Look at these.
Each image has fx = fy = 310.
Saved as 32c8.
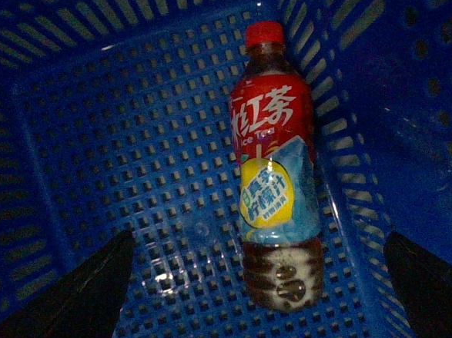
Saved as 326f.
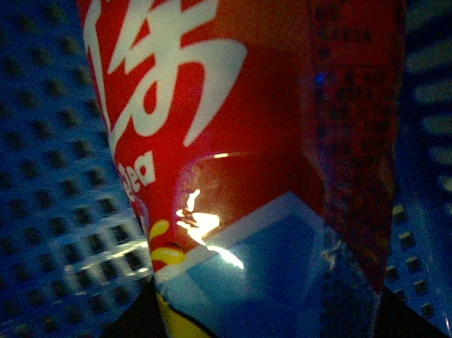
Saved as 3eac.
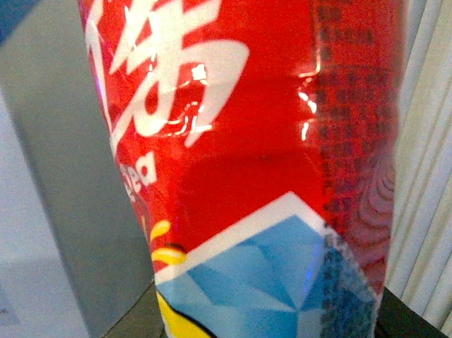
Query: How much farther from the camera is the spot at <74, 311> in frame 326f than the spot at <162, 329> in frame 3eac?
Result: 3.9 inches
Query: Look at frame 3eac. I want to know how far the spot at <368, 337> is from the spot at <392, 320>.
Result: 0.3 inches
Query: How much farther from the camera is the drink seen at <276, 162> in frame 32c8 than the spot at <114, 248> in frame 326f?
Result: 2.5 inches
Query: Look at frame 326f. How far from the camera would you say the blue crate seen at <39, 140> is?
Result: 5.9 inches
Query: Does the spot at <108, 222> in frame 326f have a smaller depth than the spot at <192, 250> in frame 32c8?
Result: yes
